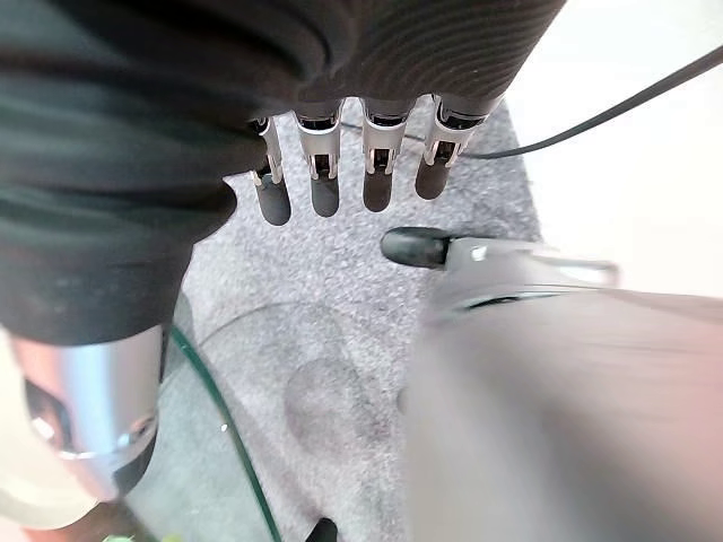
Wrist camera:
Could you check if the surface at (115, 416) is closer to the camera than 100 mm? Yes
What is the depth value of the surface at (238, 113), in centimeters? Approximately 5.2 cm
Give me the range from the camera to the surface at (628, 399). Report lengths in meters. Approximately 0.124 m
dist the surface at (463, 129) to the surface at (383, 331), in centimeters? Approximately 55.8 cm
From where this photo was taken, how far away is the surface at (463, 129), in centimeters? Approximately 12.6 cm
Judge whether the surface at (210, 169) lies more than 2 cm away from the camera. Yes
